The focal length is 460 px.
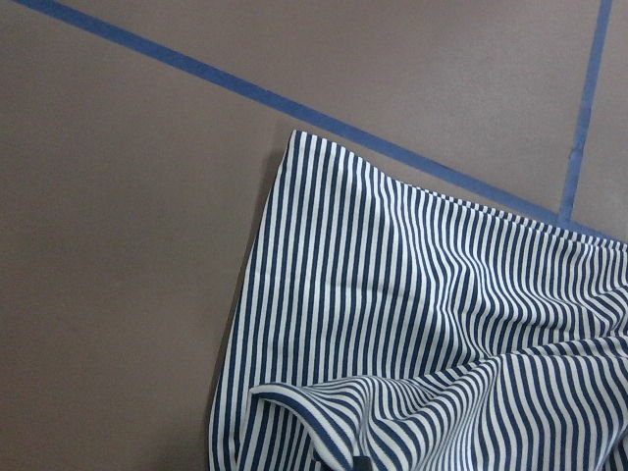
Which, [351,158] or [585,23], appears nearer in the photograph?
[351,158]

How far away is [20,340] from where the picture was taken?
9.63 inches

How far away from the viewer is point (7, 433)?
0.777ft

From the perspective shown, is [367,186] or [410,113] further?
[410,113]

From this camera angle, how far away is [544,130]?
1.080 ft

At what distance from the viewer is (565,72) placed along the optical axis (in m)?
0.340

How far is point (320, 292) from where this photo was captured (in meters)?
0.272

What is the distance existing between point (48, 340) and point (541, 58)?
0.376 metres

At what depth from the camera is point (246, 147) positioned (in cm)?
28.4

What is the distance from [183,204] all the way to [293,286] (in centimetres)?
8.1

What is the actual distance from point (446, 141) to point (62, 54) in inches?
9.76

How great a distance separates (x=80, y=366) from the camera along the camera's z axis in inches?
9.78

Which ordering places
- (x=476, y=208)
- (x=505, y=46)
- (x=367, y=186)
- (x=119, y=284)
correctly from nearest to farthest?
(x=119, y=284) → (x=367, y=186) → (x=476, y=208) → (x=505, y=46)

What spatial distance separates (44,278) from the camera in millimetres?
251

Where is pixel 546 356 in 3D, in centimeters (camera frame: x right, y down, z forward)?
(14.3, 7.3, 28.2)

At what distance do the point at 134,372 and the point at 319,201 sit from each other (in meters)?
0.143

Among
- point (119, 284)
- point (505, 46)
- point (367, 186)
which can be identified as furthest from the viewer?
point (505, 46)

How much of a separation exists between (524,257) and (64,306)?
0.283m

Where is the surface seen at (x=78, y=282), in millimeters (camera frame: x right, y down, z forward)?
(-131, 25, 254)

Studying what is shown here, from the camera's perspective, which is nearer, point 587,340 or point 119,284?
point 119,284

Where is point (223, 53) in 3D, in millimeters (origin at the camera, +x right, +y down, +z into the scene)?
(-58, -118, 290)

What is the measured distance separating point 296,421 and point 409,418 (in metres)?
0.059

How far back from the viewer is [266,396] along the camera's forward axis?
0.226 metres
